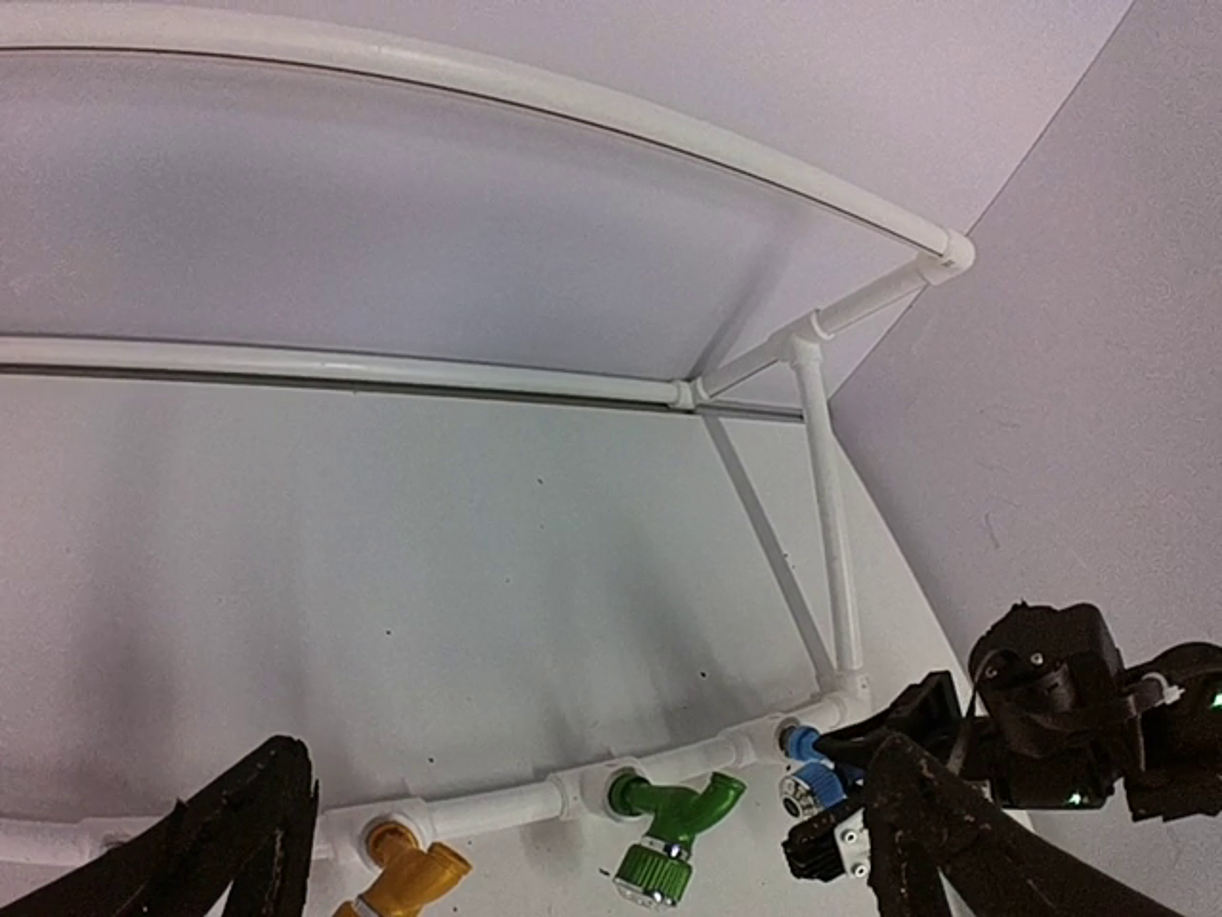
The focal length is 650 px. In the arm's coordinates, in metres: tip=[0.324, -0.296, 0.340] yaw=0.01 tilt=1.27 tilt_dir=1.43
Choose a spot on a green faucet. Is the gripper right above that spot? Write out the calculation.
Green faucet: at (669, 828)
Spot straight below the gripper: (372, 883)
Error right in the picture: about 0.150 m
Error up in the picture: about 0.044 m
Picture right, in the arm's axes = (cos(yaw), sin(yaw)) = (cos(0.01), sin(0.01)) = (1.000, 0.010)
Picture up, in the arm's axes = (-sin(yaw), cos(yaw)) = (-0.010, 1.000)
Move = error right * picture right + error up * picture up = 0.150 * (1.000, 0.010) + 0.044 * (-0.010, 1.000) = (0.150, 0.045) m
Target = tip + move = (0.324, -0.296) + (0.150, 0.045) = (0.474, -0.251) m
Distance to move = sqrt(0.150^2 + 0.045^2) = 0.157 m
Lined up (within 0.02 m)? 0.157 >= 0.02, so no
